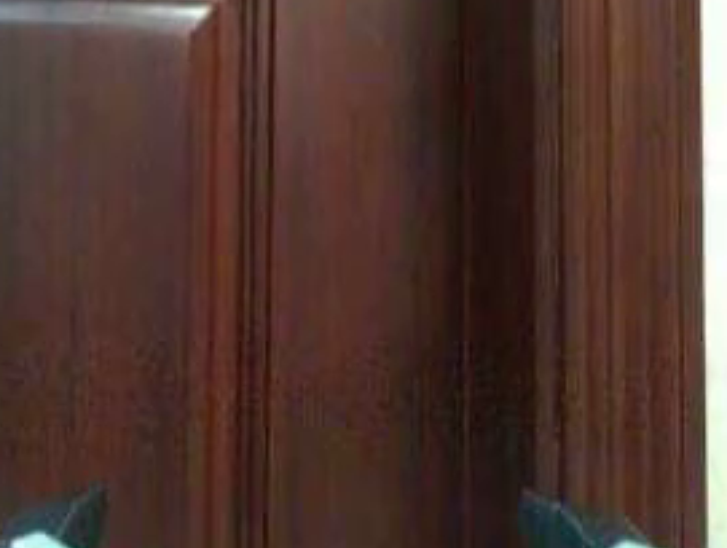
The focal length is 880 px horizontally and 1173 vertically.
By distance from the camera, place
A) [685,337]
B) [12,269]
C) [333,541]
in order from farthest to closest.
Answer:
[333,541] → [12,269] → [685,337]

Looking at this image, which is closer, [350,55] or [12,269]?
[12,269]

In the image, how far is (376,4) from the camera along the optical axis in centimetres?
50.6

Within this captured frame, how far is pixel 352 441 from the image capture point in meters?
0.503

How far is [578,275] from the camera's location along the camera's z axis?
1.378 feet

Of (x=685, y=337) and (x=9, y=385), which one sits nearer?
(x=685, y=337)

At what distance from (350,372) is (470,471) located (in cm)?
7.8

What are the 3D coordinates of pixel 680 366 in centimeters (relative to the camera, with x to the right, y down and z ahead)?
(14.3, 3.1, 41.9)

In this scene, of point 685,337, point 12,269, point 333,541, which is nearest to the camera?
point 685,337

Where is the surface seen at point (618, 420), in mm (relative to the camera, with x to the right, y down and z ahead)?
(116, 50, 420)

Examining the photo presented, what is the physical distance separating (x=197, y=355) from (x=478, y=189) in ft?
0.563

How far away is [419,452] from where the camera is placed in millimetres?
510

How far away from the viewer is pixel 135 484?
0.479 m

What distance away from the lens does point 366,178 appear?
0.505 metres

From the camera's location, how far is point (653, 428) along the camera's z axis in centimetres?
41.8

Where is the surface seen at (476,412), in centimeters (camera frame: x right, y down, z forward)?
(6.0, 5.6, 49.2)

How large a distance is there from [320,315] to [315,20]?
0.127 meters

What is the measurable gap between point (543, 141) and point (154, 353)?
225 millimetres

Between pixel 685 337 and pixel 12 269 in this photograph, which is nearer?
pixel 685 337

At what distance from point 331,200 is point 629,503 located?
0.645ft

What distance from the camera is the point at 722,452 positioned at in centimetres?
44.3

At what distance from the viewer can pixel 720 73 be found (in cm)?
44.7

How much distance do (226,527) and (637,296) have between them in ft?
0.777
